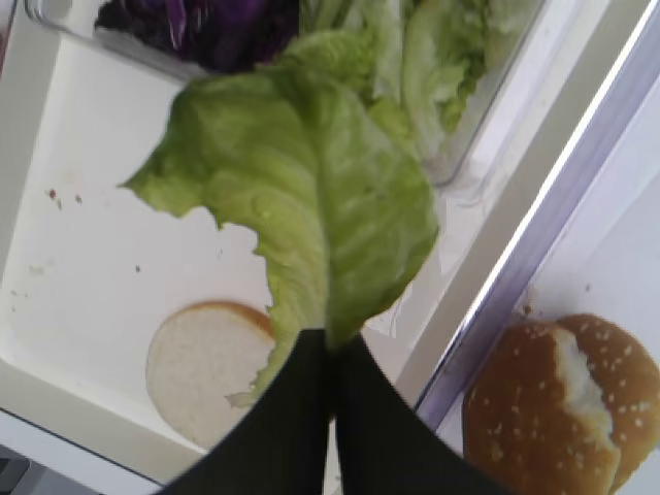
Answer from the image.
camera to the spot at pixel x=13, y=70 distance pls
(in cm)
24.9 centimeters
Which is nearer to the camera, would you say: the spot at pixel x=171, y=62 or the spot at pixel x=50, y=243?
the spot at pixel x=171, y=62
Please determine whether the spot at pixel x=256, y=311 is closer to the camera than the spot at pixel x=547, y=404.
no
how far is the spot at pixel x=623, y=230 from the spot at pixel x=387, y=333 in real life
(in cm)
12.5 centimeters
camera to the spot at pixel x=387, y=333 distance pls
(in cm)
27.1 centimeters
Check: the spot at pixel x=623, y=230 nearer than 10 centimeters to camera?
no
